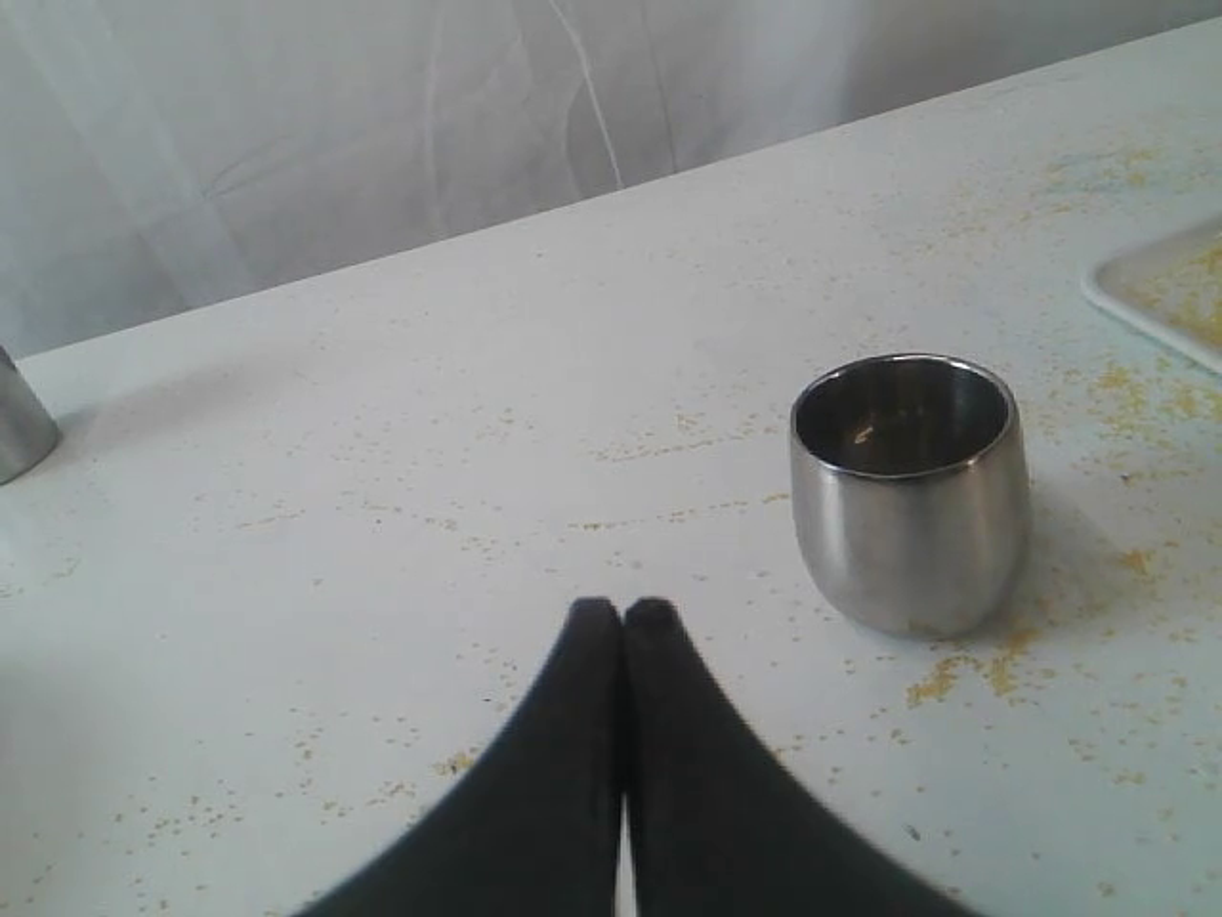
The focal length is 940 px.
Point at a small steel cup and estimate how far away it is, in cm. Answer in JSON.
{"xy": [907, 491], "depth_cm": 27.2}
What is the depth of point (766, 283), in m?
0.538
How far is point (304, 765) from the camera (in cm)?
33.3
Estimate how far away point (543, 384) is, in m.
0.502
